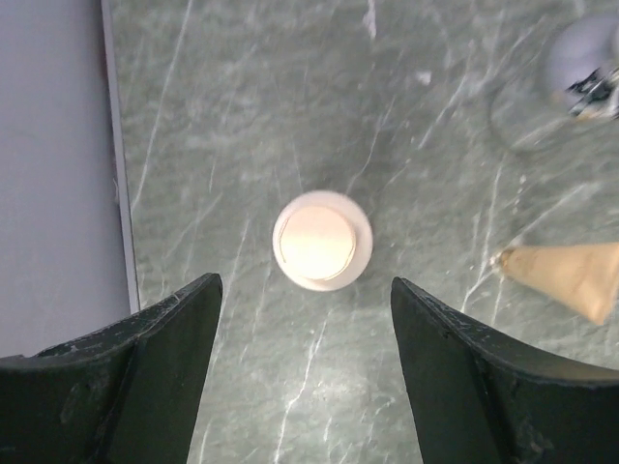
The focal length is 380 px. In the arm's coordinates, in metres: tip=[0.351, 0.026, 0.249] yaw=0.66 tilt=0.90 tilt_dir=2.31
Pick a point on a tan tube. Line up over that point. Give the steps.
Tan tube: at (578, 275)
Where the gripper would land: (327, 268)
Gap right in the picture ~ 0.162 m
Gap up in the picture ~ -0.007 m
Picture right, in the arm's axes = (cos(yaw), sin(yaw)) = (cos(0.66), sin(0.66)) = (0.790, 0.613)
Picture up, in the arm's axes = (-sin(yaw), cos(yaw)) = (-0.613, 0.790)
Move = gap right * picture right + gap up * picture up = 0.162 * (0.790, 0.613) + (-0.007) * (-0.613, 0.790) = (0.132, 0.094) m
Target = tip + move = (0.351, 0.026) + (0.132, 0.094) = (0.483, 0.120) m
Length of the move = sqrt(0.132**2 + 0.094**2) = 0.162 m
Lined up before the move (within 0.02 m)? 0.162 >= 0.02, so no
